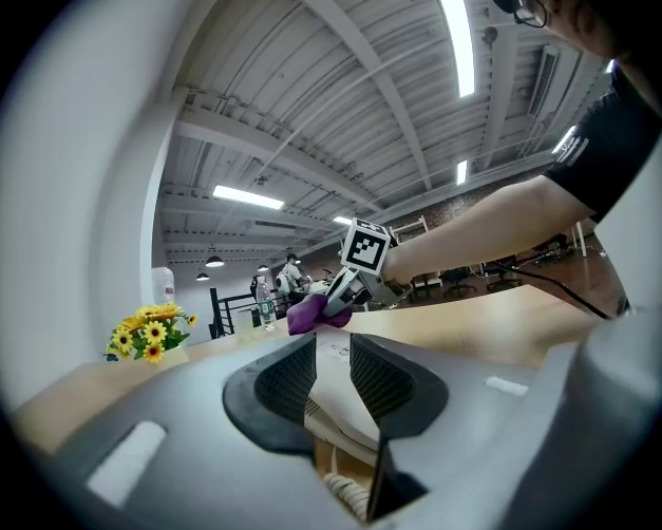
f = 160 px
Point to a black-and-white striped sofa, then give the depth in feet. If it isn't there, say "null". null
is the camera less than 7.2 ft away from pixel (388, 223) nope
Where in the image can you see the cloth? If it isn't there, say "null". (313, 314)
